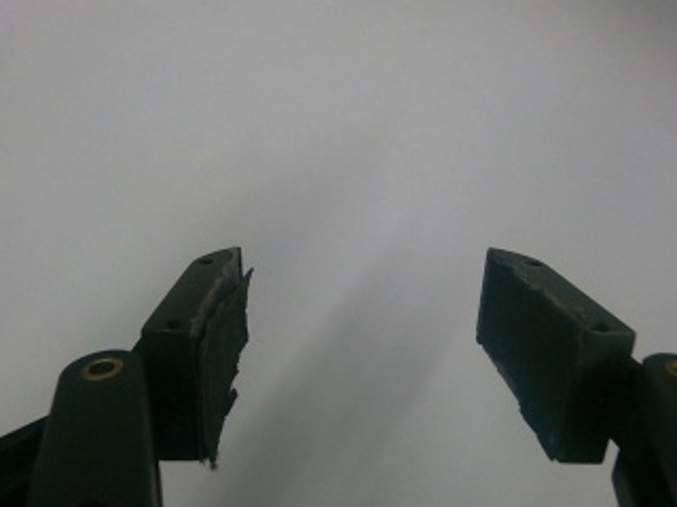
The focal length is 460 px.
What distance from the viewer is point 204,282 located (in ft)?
0.28

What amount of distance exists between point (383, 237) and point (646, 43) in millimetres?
208

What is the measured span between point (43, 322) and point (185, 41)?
16.6cm

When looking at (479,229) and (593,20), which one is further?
(593,20)

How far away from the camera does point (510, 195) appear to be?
0.22 meters

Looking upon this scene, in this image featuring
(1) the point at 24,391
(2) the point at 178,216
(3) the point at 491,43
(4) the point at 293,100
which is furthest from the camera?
(3) the point at 491,43

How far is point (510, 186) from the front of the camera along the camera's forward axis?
219 mm

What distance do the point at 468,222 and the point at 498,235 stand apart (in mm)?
14

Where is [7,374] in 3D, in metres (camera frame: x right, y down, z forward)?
(-0.124, 0.045, 0.166)

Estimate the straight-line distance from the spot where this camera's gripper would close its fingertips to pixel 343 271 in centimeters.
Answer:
8.1

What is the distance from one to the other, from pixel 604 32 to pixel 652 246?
0.14m

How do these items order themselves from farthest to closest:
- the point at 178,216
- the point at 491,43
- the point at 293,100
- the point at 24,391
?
1. the point at 491,43
2. the point at 293,100
3. the point at 178,216
4. the point at 24,391

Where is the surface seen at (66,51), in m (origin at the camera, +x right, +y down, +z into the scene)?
(-0.147, -0.109, 0.242)

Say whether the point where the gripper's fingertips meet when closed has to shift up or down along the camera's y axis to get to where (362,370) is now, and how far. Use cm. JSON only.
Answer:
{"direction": "down", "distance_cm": 3.7}

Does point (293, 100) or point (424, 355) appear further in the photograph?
point (293, 100)

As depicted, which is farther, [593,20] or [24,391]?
[593,20]

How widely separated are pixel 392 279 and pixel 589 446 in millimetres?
122

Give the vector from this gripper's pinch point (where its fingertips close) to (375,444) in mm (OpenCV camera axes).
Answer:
(7, 61, 51)

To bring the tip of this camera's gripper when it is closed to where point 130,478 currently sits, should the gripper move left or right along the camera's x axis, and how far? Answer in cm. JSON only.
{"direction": "left", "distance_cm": 2.9}

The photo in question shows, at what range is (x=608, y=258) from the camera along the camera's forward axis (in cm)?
20.5

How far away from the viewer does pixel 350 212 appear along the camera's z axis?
0.21 m

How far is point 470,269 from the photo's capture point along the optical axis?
198mm

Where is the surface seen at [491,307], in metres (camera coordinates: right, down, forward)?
(0.032, 0.011, 0.097)

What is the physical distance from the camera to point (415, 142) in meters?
0.23

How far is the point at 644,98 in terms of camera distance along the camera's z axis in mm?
250

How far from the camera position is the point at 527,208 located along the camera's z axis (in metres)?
0.21

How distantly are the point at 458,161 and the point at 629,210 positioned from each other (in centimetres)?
8.2
